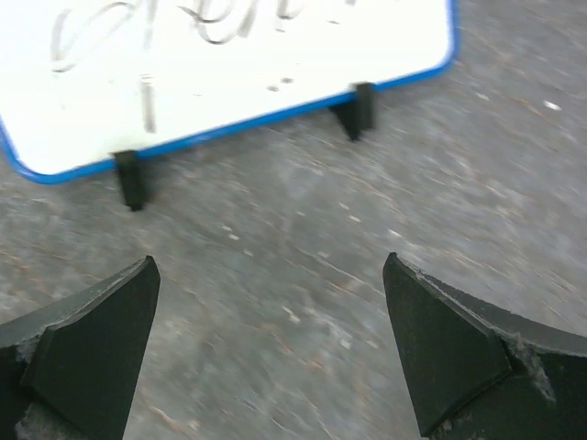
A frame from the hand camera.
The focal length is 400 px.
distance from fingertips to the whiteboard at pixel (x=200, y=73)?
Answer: roughly 14.1 centimeters
